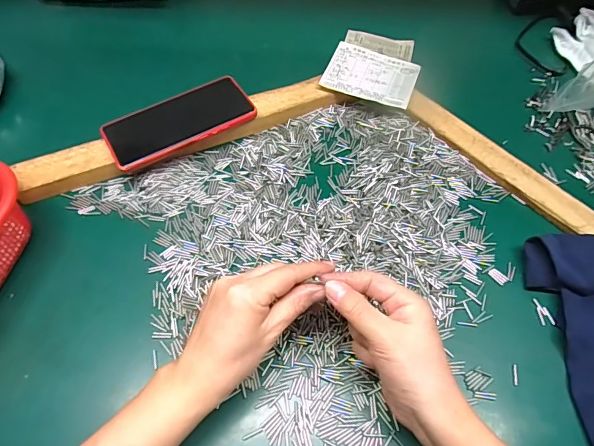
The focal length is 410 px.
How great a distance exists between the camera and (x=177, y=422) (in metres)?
0.279

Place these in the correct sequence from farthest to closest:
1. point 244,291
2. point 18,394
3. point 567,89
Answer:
point 567,89 > point 18,394 > point 244,291

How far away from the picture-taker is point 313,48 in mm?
616

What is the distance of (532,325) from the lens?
381 millimetres

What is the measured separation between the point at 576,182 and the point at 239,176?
1.247 feet

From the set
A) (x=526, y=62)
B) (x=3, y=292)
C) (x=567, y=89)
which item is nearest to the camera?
(x=3, y=292)

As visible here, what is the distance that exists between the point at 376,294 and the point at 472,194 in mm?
213

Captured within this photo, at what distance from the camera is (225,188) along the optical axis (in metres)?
0.457

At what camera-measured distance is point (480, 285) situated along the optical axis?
0.400 meters

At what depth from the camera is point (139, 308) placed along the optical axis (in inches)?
15.19

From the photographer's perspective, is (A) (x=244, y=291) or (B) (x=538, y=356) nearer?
(A) (x=244, y=291)

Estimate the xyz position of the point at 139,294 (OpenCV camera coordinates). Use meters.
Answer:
(-0.151, 0.069, 0.393)

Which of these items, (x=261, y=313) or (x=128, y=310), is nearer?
(x=261, y=313)

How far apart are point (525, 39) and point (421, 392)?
21.33 inches

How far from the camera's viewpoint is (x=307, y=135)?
1.620 feet

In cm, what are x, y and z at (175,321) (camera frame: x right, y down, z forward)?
(-11.3, 9.1, 38.2)

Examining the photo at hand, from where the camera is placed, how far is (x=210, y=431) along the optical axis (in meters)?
0.336

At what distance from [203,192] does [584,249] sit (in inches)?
15.27

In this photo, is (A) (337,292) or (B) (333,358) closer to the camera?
(A) (337,292)

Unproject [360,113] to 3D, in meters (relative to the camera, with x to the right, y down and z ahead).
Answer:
(0.079, -0.136, 0.513)

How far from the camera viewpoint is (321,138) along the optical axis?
1.618 feet

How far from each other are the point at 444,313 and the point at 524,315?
0.248 feet

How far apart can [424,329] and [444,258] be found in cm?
14.1
